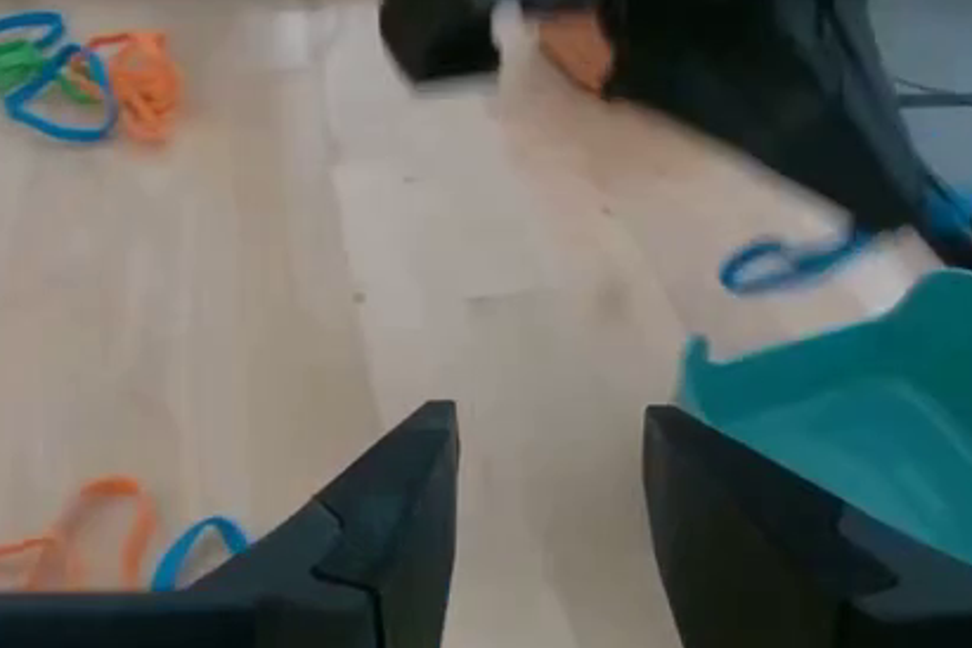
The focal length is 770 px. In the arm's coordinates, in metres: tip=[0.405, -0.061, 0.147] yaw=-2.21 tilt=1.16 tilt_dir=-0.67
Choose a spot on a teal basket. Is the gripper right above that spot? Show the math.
Teal basket: at (951, 441)
Where the gripper would land: below the image
Error right in the image ≈ 0.192 m
Error up in the image ≈ 0.116 m
Image right, in the arm's axes = (cos(yaw), sin(yaw)) = (cos(-2.21), sin(-2.21)) = (-0.597, -0.803)
Image up, in the arm's axes = (-sin(yaw), cos(yaw)) = (0.803, -0.597)
Move = error right · image right + error up · image up = 0.192 · (-0.597, -0.803) + 0.116 · (0.803, -0.597) = (-0.021, -0.223) m
Target = tip + move = (0.405, -0.061) + (-0.021, -0.223) = (0.384, -0.284) m
Length of the move = √((-0.021)² + (-0.223)²) = 0.224 m
Lined up (within 0.02 m)? 0.224 ≥ 0.02, so no
